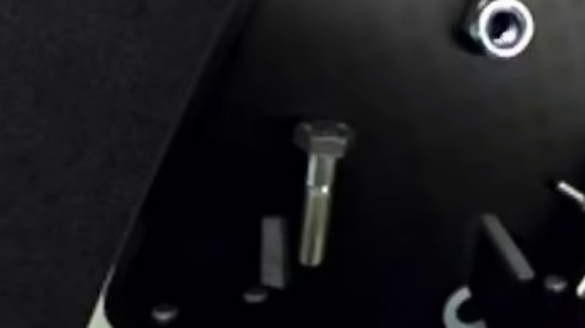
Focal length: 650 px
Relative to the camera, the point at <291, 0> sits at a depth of 19.0cm.
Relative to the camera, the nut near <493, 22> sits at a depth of 19.1cm.
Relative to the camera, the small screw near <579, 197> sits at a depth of 21.3cm.
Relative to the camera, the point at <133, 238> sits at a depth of 20.2cm.
